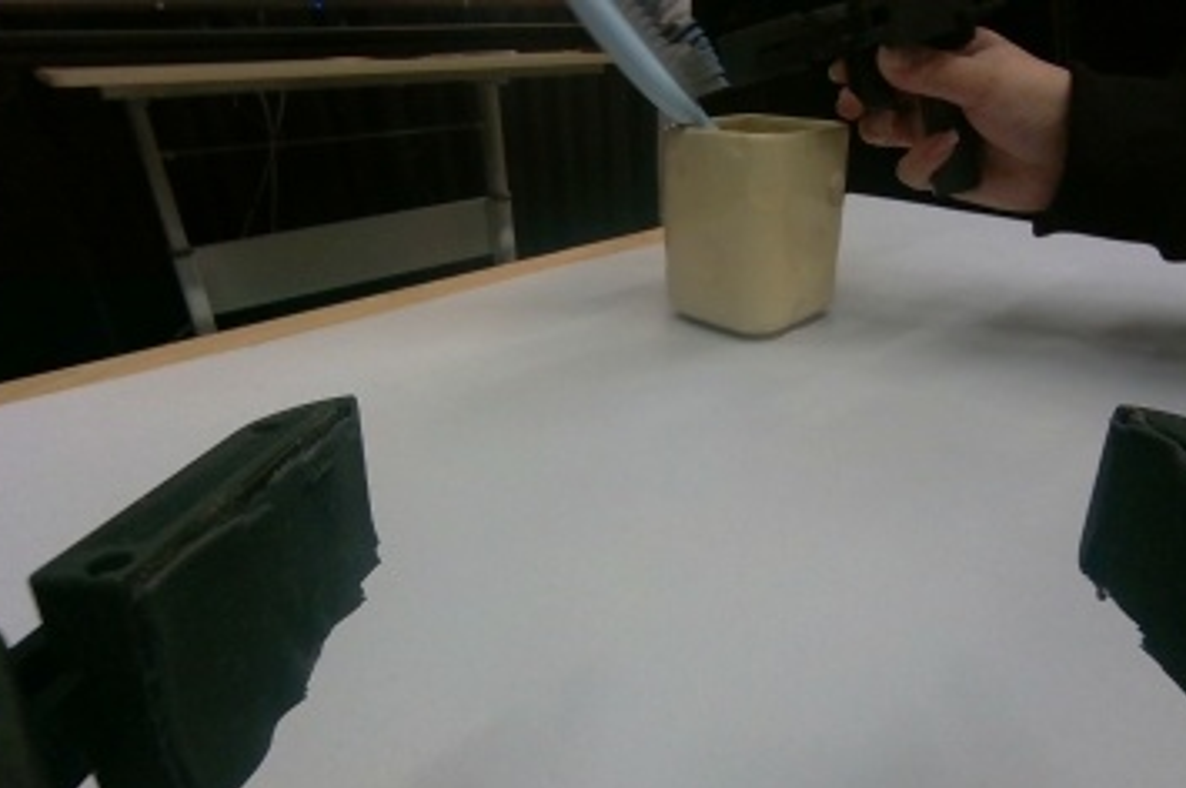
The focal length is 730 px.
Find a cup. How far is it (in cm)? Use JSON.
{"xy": [753, 171], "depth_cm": 36.9}
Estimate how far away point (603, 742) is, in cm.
17.9
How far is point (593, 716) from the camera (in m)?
0.186
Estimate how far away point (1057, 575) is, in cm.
23.1
